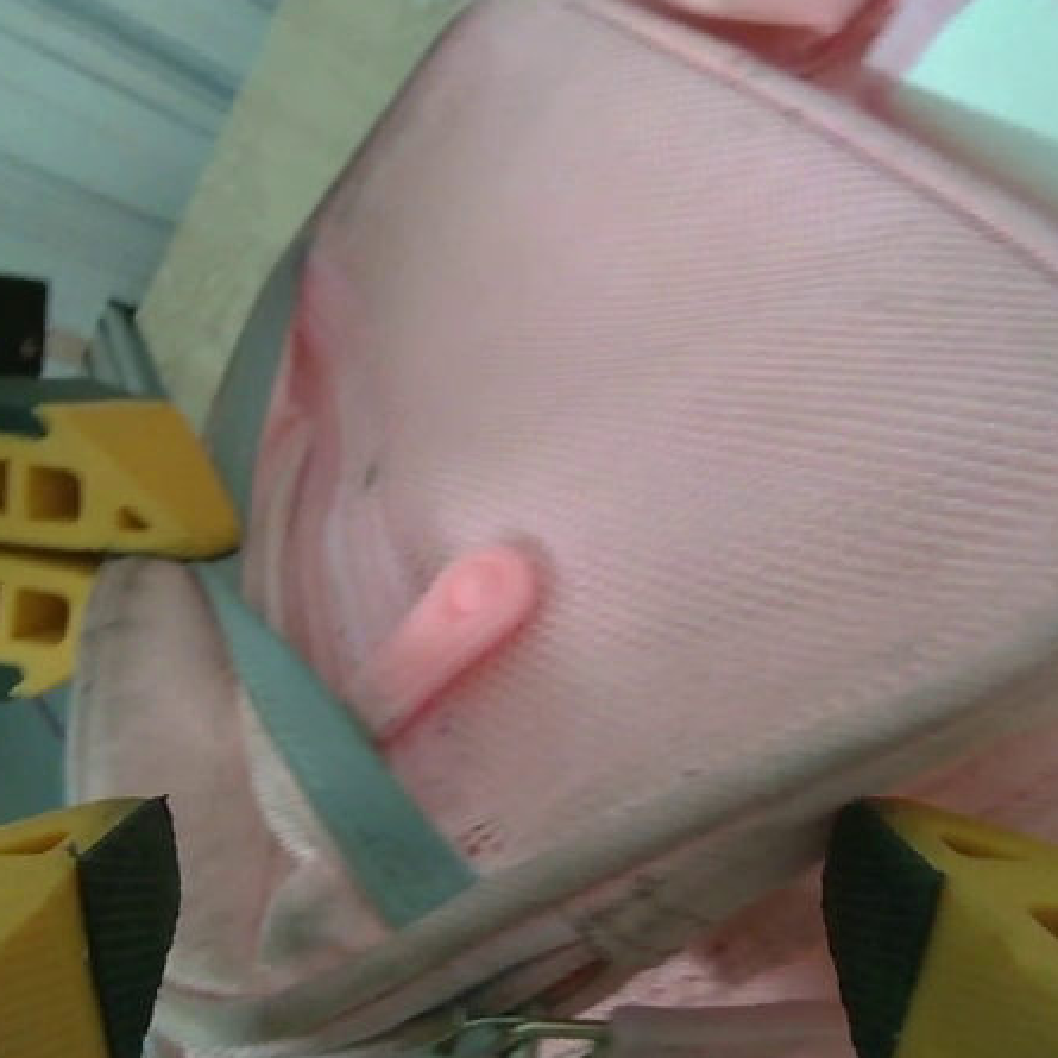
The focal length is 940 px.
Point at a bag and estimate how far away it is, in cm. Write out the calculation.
Location: (714, 479)
Opposite edges: (159, 1030), (999, 195)
Apparent span = sqrt((999 - 159)^2 + (1030 - 195)^2) = 1184 px
Real span: about 13.9 cm
Distance from the camera = focal length * real span / apparent span = 940 * 13.9 / 1184 = 11.0 cm
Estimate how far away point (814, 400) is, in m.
0.115
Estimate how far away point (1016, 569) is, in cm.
9.0
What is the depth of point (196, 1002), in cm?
10.1
